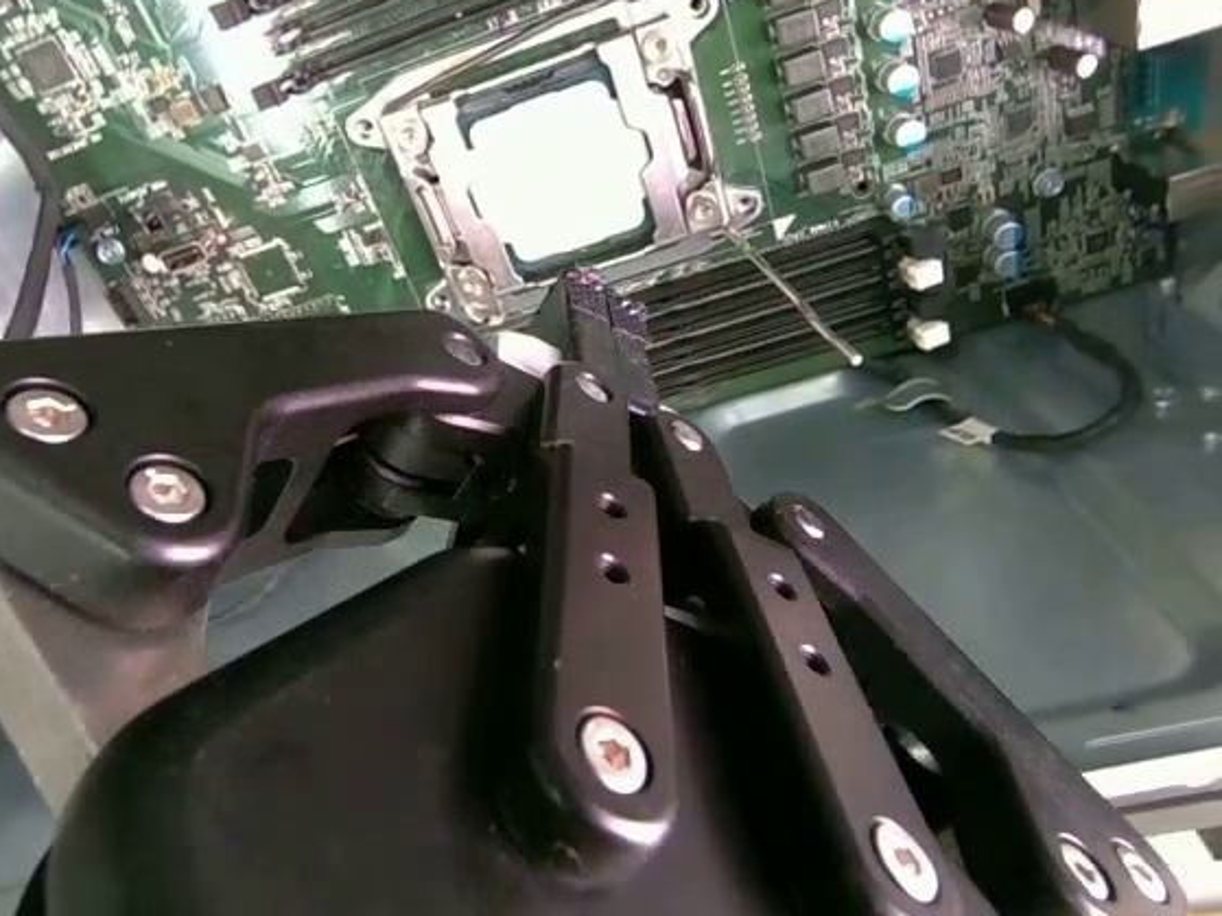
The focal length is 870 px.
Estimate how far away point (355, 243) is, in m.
0.256
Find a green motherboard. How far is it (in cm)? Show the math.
Location: (315, 90)
Edge pixels: (31, 132), (1131, 132)
Size in the image = 1131 − 31 = 1100 px
True size ≈ 30.3 cm
Distance from the camera = focal length × true size / size in the image = 870 × 30.3 / 1100 = 24.0 cm
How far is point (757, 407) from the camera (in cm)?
27.8
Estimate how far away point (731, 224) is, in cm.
24.7
